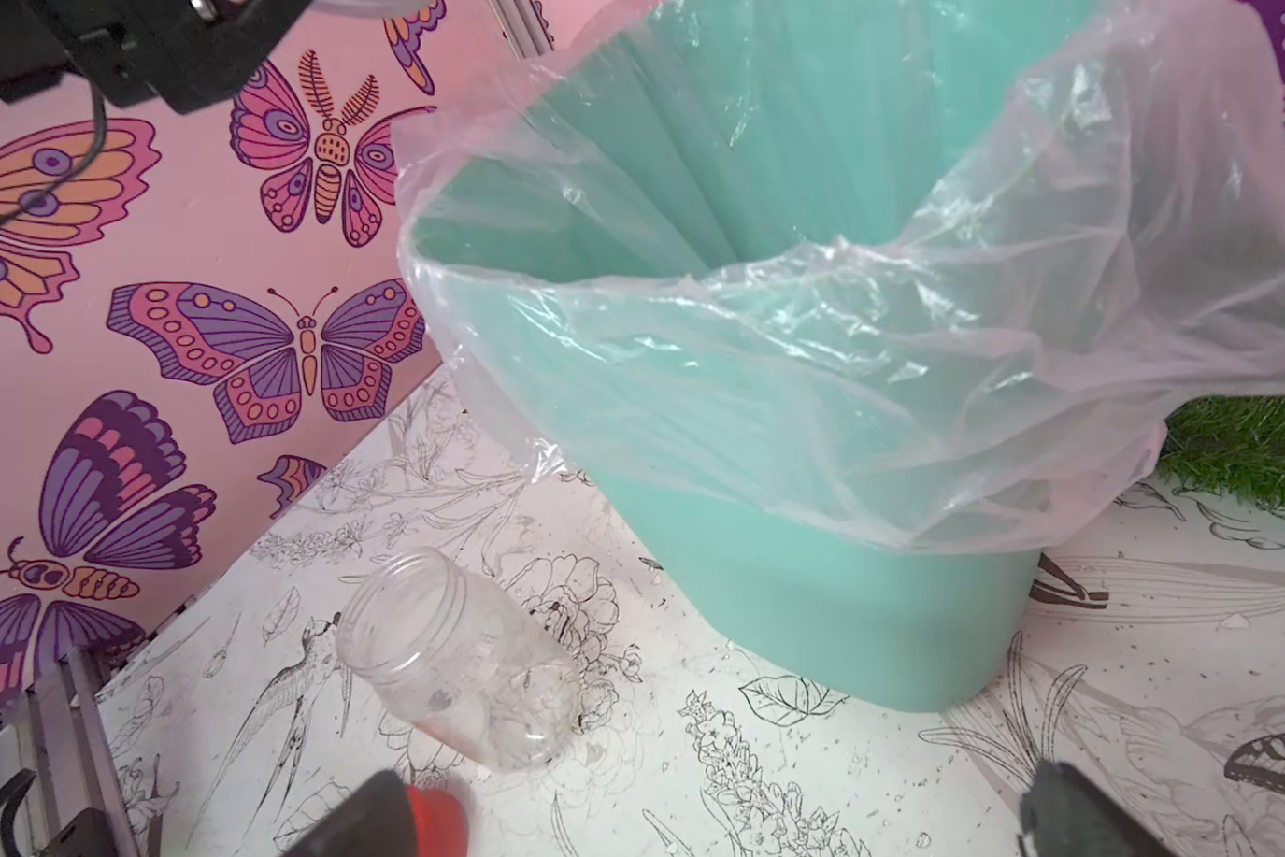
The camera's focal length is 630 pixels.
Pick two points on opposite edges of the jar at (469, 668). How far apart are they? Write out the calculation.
Physical size: about 13.5 cm
Opposite edges: (359, 589), (566, 737)
Size in the image = sqrt((566 - 359)^2 + (737 - 589)^2) = 254 px
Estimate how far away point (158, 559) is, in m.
0.62
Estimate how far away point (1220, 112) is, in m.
0.13
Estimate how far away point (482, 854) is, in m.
0.35
